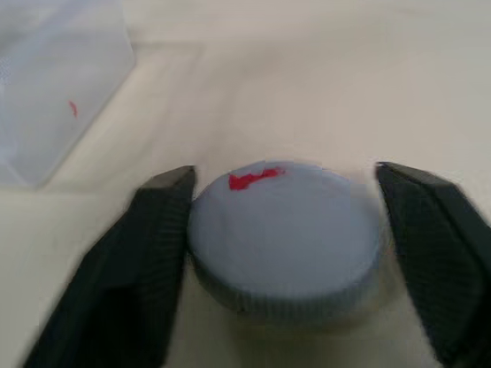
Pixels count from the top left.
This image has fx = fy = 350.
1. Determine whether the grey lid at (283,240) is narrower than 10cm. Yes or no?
Yes
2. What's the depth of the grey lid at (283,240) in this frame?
8.1cm
